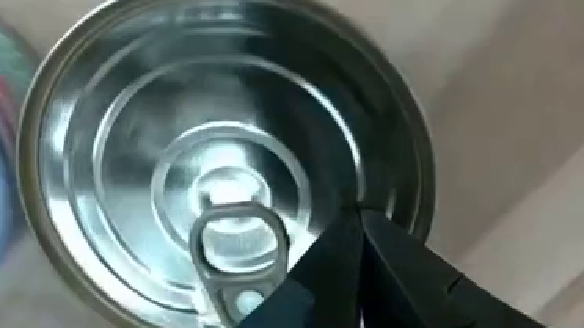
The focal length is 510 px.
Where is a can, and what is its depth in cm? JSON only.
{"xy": [222, 115], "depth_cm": 11.8}
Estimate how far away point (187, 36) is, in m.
0.110
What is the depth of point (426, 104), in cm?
12.5
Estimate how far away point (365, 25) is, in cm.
11.9
